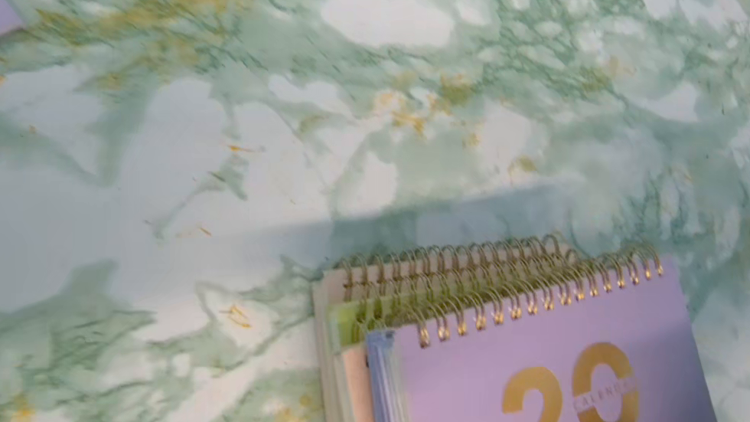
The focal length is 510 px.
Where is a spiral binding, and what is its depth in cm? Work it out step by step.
Position in the image: (416, 295)
Opposite edges: (361, 306), (662, 264)
Span in the image = √((662 - 361)² + (306 - 264)²) = 304 px
True span ≈ 14.0 cm
Depth = focal length × true span / span in the image = 510 × 14.0 / 304 = 23.5 cm
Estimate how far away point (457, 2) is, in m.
0.319
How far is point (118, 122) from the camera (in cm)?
22.7
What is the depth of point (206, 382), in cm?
21.6
